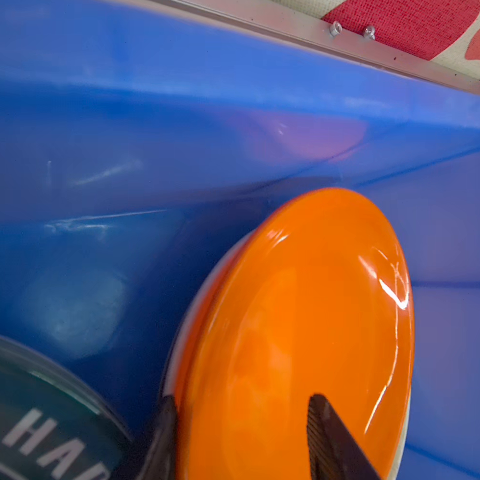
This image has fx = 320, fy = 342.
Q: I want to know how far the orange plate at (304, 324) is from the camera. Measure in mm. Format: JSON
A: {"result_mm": 140}
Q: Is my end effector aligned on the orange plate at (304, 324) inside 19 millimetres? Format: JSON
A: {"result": false}
